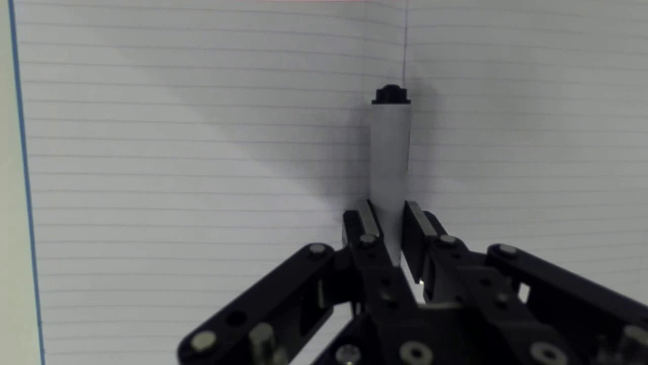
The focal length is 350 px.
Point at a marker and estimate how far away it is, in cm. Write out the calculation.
Position in the image: (390, 142)
Opposite edges: (369, 173), (407, 175)
Apparent size = sqrt((407 - 369)^2 + (175 - 173)^2) = 38 px
Real size ≈ 1.7 cm
Depth = focal length * real size / apparent size = 350 * 1.7 / 38 = 15.7 cm
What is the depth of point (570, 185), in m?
0.189
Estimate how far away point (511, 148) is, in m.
0.181
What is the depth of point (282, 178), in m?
0.169
